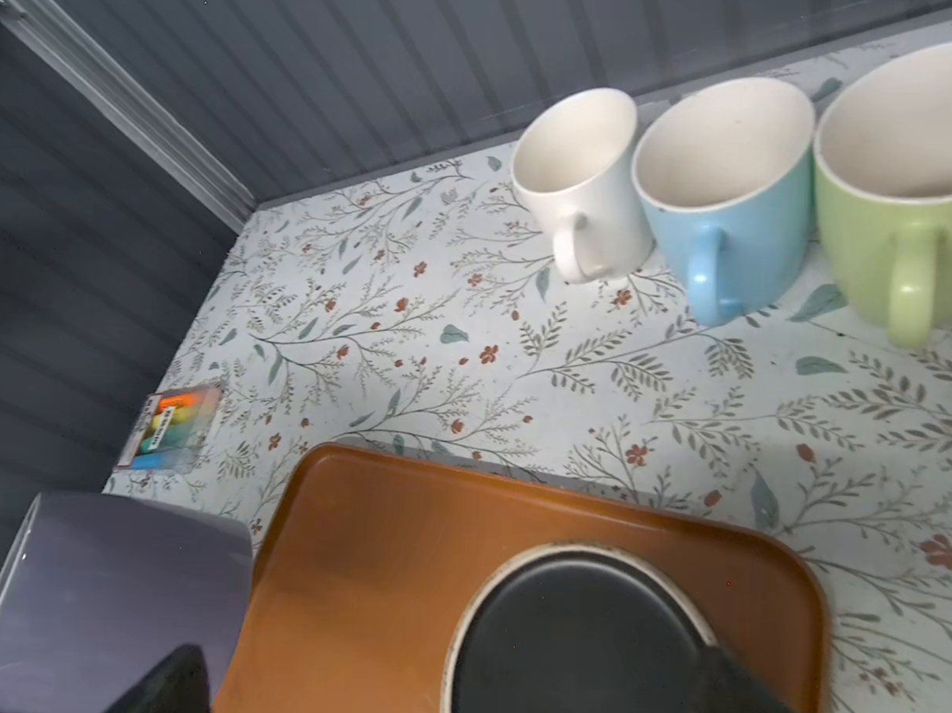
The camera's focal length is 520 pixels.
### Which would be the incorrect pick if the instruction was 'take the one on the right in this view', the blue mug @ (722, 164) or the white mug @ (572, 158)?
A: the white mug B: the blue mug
A

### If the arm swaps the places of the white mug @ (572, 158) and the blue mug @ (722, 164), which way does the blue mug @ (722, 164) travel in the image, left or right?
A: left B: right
A

